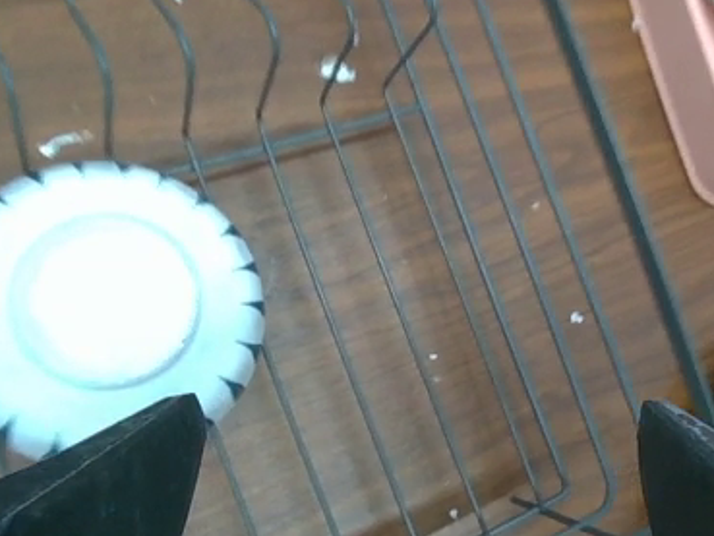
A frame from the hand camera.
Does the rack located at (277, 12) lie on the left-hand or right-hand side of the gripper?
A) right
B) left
B
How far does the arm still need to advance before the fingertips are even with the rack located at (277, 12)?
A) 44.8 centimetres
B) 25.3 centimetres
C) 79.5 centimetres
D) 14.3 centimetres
B
